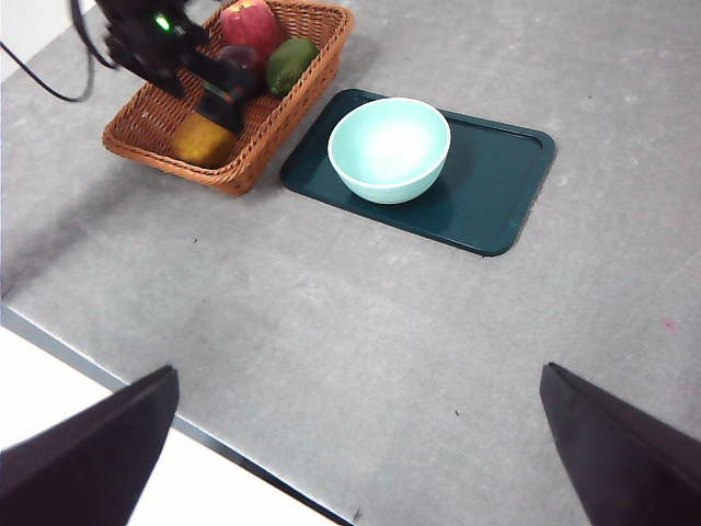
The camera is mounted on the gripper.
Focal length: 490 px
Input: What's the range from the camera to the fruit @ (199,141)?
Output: I'd estimate 541mm.
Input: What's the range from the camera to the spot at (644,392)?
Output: I'd estimate 382mm.
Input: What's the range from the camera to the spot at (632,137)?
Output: I'd estimate 512mm.
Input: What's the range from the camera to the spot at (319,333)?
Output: I'd estimate 451mm.
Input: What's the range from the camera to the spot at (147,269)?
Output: I'd estimate 521mm.
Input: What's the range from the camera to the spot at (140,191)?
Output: I'd estimate 583mm.
